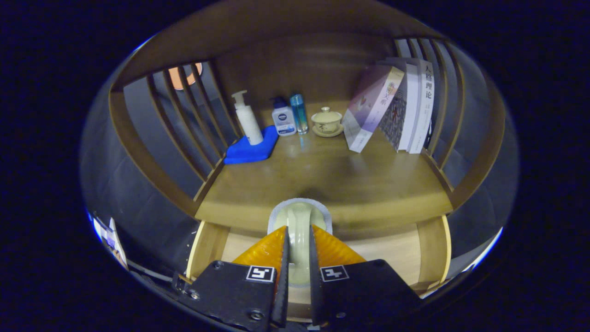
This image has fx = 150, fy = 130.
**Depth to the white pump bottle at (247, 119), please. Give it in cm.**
Approximately 35 centimetres

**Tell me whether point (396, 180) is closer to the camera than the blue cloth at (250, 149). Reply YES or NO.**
YES

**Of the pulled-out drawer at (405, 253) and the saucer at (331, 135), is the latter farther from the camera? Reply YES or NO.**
YES

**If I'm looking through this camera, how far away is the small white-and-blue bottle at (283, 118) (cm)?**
Approximately 39 centimetres

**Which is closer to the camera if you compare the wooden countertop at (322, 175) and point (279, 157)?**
The wooden countertop at (322, 175)

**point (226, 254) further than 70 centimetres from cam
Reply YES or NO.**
NO

